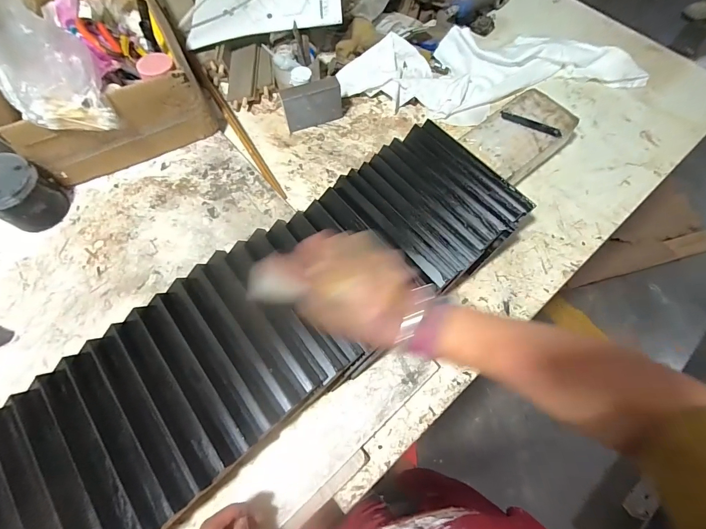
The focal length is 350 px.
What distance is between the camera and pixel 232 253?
1.471 ft

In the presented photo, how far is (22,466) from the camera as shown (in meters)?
0.356

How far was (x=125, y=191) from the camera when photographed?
556mm

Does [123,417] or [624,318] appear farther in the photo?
[624,318]

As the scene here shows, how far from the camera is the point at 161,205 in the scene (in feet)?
1.786

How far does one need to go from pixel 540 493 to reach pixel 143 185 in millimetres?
1452

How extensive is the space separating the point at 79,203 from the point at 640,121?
3.210 feet

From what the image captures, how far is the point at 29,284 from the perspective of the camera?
49.4 cm

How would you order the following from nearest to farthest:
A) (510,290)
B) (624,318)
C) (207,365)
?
(207,365), (510,290), (624,318)

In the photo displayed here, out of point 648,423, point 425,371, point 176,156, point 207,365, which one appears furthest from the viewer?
point 176,156

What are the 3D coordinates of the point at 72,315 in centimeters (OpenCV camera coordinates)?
(-37.3, 6.8, 47.8)

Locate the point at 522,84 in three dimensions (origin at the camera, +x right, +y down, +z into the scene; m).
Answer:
(0.331, -0.351, 0.663)

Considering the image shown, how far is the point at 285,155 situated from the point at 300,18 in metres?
0.236

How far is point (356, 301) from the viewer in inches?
11.43

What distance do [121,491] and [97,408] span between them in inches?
3.38

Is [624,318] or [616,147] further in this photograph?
[624,318]

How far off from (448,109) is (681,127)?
435mm

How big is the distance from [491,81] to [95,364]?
778 mm

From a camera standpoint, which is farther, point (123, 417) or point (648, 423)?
point (123, 417)

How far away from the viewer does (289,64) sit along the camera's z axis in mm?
612

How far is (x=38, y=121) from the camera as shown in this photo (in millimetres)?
436

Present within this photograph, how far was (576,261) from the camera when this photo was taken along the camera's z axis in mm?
514

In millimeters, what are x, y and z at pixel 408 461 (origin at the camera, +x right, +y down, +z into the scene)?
(173, 608, 1080)
